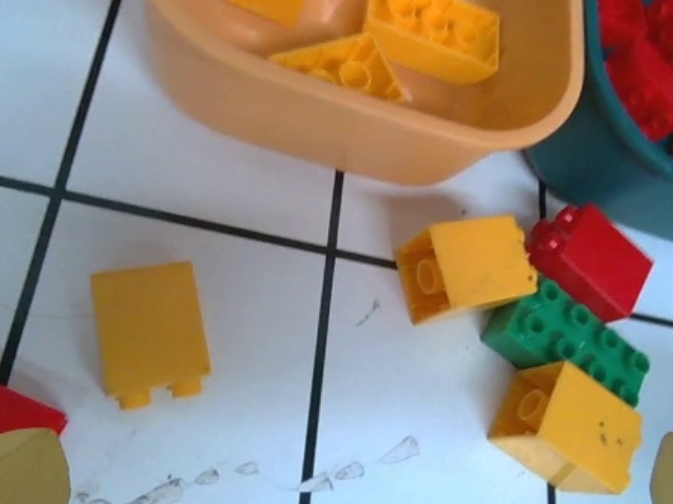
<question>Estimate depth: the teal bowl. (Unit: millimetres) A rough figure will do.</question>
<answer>243 millimetres.</answer>
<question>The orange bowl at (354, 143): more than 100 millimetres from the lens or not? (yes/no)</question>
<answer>yes</answer>
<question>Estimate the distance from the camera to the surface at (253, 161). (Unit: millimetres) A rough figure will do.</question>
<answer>234 millimetres.</answer>
